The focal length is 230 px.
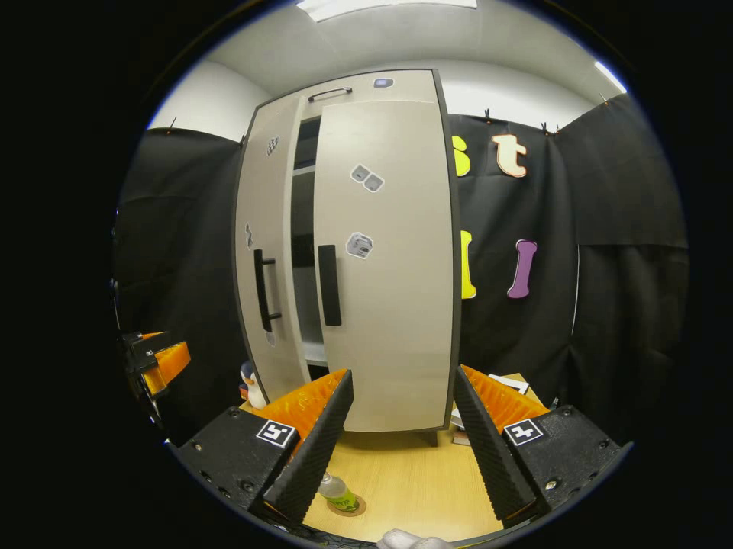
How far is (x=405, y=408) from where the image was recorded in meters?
0.41

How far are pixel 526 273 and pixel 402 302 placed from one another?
33.81 inches

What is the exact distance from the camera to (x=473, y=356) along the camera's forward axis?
984mm

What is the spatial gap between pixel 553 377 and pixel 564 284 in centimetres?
61.4

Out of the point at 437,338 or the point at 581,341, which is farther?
the point at 581,341

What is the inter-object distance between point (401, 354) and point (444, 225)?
0.28 meters

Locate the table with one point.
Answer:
[405, 480]

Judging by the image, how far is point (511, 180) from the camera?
2.896ft

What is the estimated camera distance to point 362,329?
400mm

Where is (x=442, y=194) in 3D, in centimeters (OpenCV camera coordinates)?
(12.7, -16.2, 36.7)

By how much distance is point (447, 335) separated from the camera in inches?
15.38

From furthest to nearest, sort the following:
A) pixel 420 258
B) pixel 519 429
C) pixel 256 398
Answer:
pixel 256 398 → pixel 420 258 → pixel 519 429

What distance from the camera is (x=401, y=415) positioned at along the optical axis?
410 millimetres

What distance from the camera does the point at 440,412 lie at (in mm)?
400

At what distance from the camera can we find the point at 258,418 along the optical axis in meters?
0.07

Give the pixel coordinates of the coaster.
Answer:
(356,513)

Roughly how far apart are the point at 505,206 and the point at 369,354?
988 millimetres

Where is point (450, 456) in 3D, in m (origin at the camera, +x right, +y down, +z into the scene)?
(0.198, 0.536, 0.374)

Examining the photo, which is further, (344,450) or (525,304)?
(525,304)
